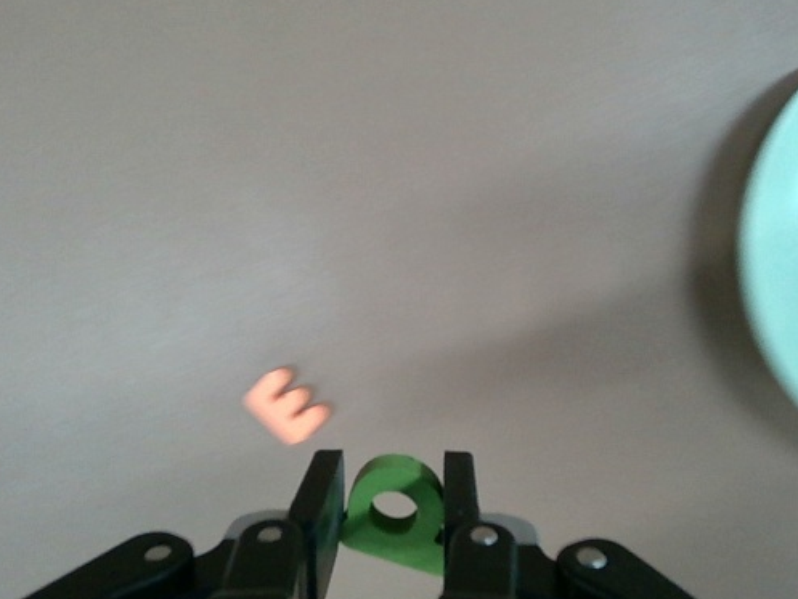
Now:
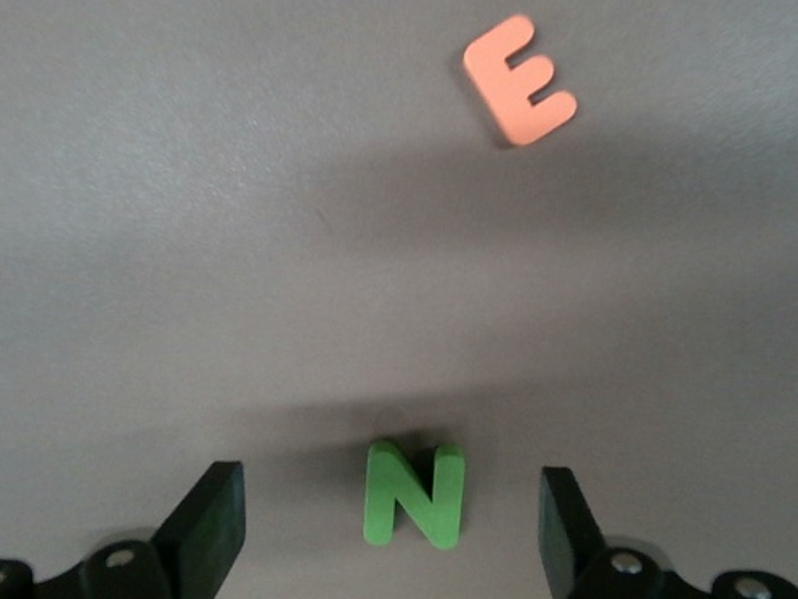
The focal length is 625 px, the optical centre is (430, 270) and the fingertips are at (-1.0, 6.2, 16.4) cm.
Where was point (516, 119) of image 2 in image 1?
[287, 431]
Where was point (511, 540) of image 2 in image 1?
out of view
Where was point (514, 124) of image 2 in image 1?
[286, 434]
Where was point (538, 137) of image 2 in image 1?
[304, 436]
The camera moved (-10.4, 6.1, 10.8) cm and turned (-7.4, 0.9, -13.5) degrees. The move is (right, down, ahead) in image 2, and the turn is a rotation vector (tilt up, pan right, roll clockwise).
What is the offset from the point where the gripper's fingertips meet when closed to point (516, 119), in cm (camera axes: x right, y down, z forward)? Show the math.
Same point in image 1: (287, 431)
Lens distortion: small
Corrected for the turn = (287, 431) rotated by (7.4, -0.9, 13.5) degrees = (256, 310)
Shift in x = 256 − 516 = -260 px
Pixels from centre = 256 − 430 = -174 px
Depth = (focal length × move right − pixels from centre × move ahead) ÷ shift = (625 × (-10.4) − (-174) × 10.8) ÷ (-260) = (-6500 − (-1879.2)) ÷ (-260) = -4620.8 ÷ (-260) = 17.8 cm
Right of the camera = (x − centre x) × depth ÷ focal length = (516 − 430) × 17.8 ÷ 625 = 2.4 cm
Down from the camera = (y − centre y) × depth ÷ focal length = (119 − 270) × 17.8 ÷ 625 = -4.3 cm
From the fingertips = (right, down, depth) − fingertips = (2.4, -4.3, 17.8) − (-1.0, 6.2, 16.4) = (3.4, -10.5, 1.4) cm
Between the fingers? no
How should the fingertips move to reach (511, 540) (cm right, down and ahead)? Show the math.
Same point in image 1: out of view, so can't triangulate
Depth ≈ 20.0 cm
Right of the camera = (x − centre x) × depth ÷ focal length = (511 − 430) × 20.0 ÷ 625 = 2.6 cm
Down from the camera = (y − centre y) × depth ÷ focal length = (540 − 270) × 20.0 ÷ 625 = 8.6 cm
From the fingertips = (right, down, depth) − fingertips = (2.6, 8.6, 20.0) − (-1.0, 6.2, 16.4) = (3.6, 2.4, 3.6) cm
Between the fingers? no
